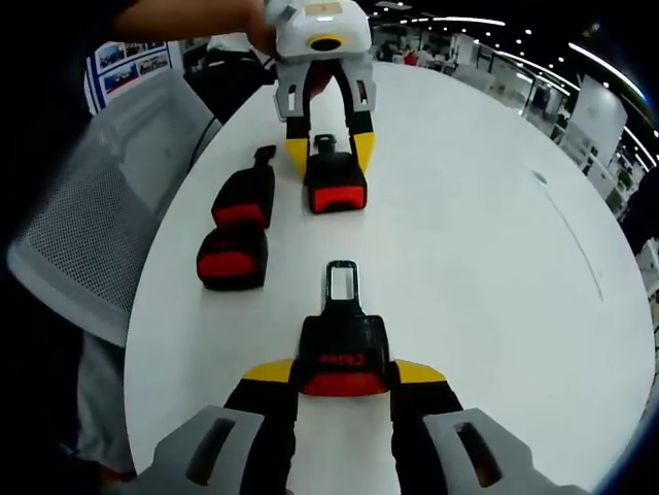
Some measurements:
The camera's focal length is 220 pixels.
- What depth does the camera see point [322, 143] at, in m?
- 0.260 meters
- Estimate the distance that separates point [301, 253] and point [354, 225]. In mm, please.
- 53 millimeters
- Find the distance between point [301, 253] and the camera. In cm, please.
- 17.6 centimeters
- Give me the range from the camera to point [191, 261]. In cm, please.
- 17.3 centimeters
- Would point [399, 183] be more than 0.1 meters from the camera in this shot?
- Yes
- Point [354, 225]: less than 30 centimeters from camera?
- Yes
